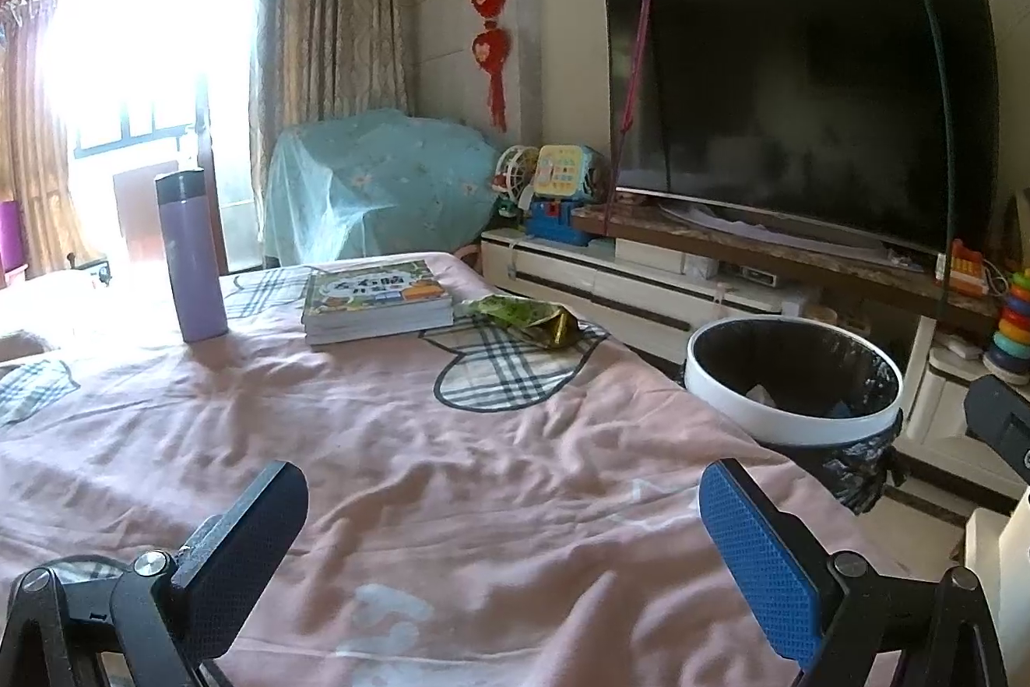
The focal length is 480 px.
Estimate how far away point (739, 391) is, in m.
0.443
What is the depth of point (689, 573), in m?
0.200
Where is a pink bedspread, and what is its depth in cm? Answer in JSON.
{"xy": [502, 610], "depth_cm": 19.0}
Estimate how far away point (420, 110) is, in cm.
260.9
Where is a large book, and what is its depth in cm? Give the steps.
Location: (372, 301)
Endpoints: (303, 308), (449, 295)
Size in pixels = √((449 − 303)² + (308 − 295)²) = 147 px
True size ≈ 15.9 cm
Depth = focal length × true size / size in pixels = 480 × 15.9 / 147 = 51.9 cm
